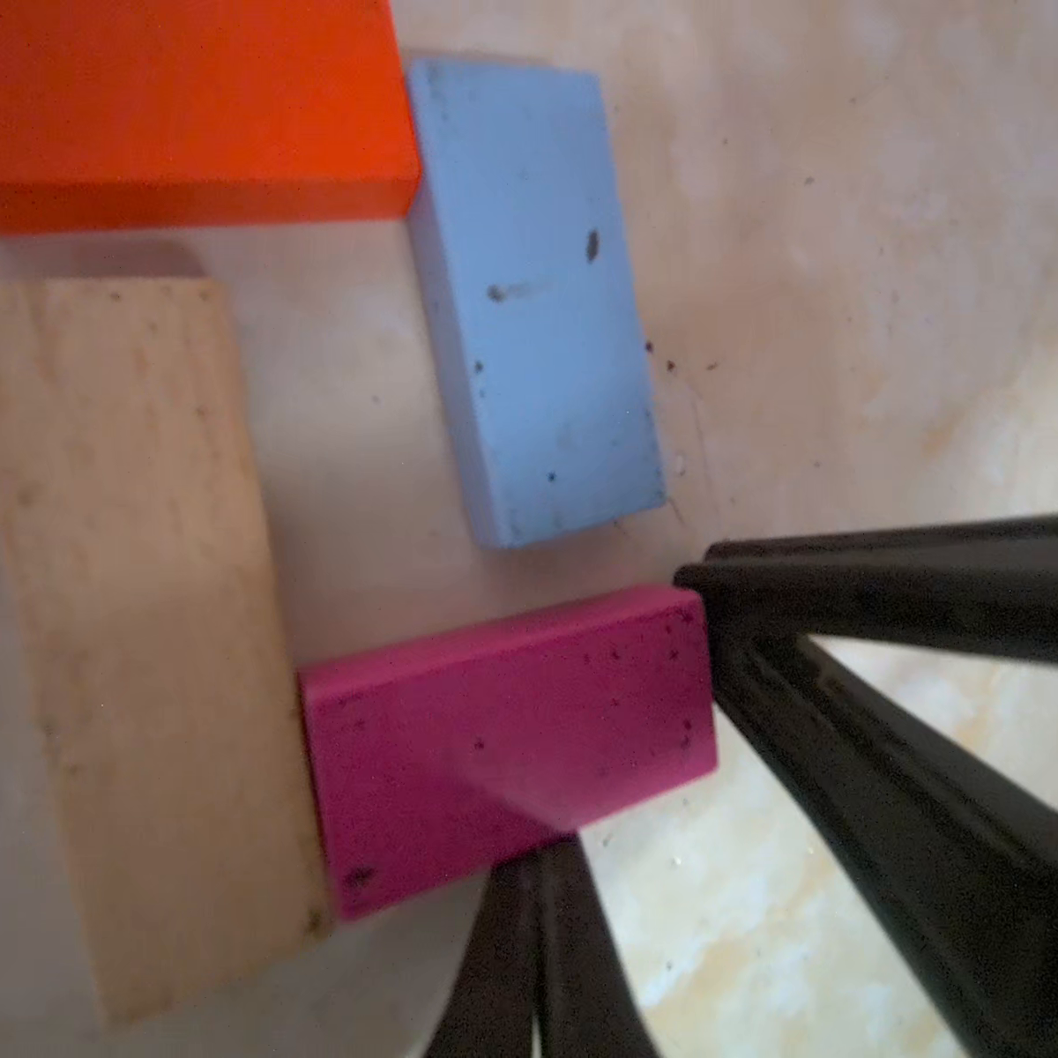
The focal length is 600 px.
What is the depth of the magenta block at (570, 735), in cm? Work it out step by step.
Real span ≈ 6.0 cm
Edge pixels: (316, 796), (713, 701)
Span in the image = √((713 − 316)² + (796 − 701)²) = 408 px
Distance = focal length × real span ÷ span in the image = 600 × 6.0 ÷ 408 = 8.8 cm
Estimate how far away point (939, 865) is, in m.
0.072
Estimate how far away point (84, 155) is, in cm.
6.3
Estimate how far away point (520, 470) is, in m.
0.082
